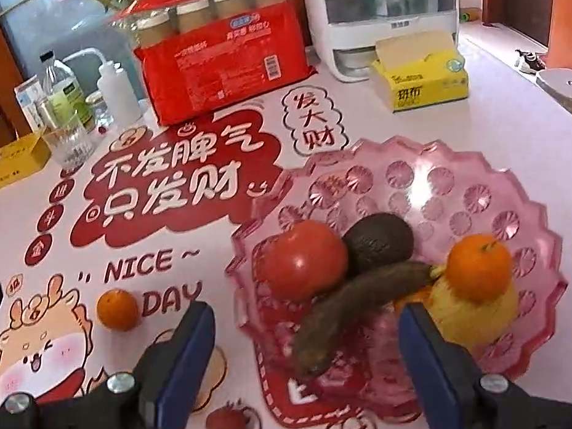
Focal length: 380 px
### Using a depth slice that isolates whichever of the dark avocado and the tangerine at [479, 267] is nearer, would the slice exclude the tangerine at [479, 267]?
No.

### If the photo were flipped upside down, which of the dark avocado or the strawberry at [229, 422] would end up nearer the top edge?
The strawberry.

### Which way should a wrist camera swing, left or right, to re-center its view from the dark avocado to the tangerine at [479, 267]?
Right.

### Imagine a barrier running down the left edge of the frame. Which would be nearer to it sideways, the tangerine at [479, 267] or the dark avocado?
The dark avocado.

### Hauling the brown banana over to the strawberry at [229, 422], which side of the brown banana is the leading side, left or right?
Left.

### Relative to the dark avocado, does the tangerine at [479, 267] belong to the foreground or the background of the shot?
The foreground.

